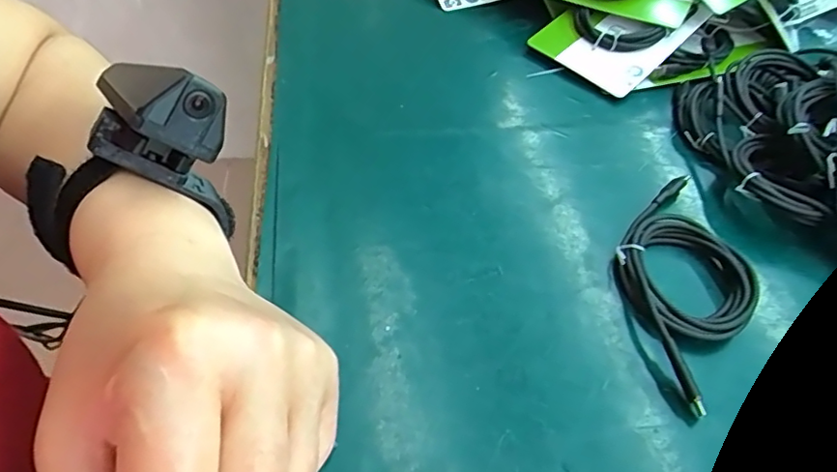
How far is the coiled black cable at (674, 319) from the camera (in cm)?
33.0
